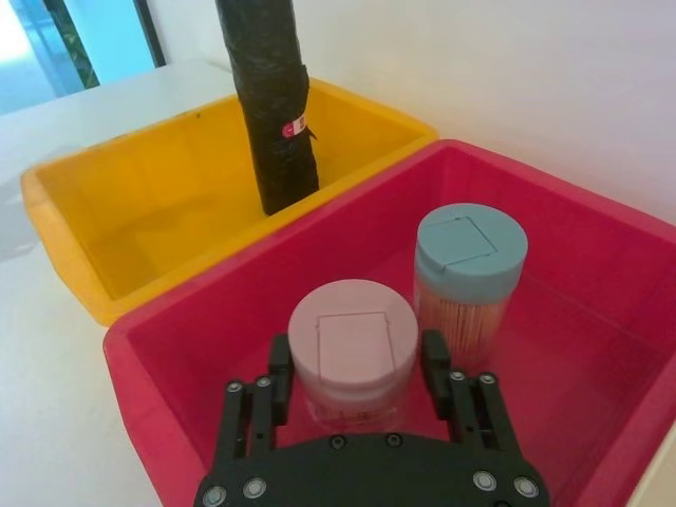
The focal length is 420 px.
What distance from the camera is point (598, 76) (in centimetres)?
25.0

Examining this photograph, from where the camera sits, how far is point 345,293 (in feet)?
0.554

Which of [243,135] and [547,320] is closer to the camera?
[547,320]

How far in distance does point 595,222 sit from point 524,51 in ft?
0.426

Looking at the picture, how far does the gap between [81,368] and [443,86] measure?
12.94 inches

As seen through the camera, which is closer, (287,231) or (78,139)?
(287,231)

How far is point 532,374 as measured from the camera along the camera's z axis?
22.5 centimetres

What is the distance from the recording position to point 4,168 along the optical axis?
0.430 metres

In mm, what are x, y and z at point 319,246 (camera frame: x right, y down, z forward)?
(-11, -3, 239)

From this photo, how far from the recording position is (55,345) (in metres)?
0.263

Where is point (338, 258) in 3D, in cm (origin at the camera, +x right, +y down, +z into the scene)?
(0.0, 0.3, 25.6)

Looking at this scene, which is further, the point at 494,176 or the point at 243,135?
the point at 243,135

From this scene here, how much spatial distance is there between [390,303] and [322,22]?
0.348 metres

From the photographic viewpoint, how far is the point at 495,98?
12.15 inches

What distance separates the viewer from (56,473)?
206 millimetres

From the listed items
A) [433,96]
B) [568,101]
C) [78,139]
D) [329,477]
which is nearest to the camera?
[329,477]

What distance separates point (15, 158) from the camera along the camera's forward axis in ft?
1.453

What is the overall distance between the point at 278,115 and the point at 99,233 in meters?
0.179

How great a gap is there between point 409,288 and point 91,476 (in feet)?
0.666

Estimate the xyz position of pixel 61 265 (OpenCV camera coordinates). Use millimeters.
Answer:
(-145, 7, 216)

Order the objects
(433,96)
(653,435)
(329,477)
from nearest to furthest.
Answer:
1. (329,477)
2. (653,435)
3. (433,96)

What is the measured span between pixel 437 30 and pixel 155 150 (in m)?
0.239

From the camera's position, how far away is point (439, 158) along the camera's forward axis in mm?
277
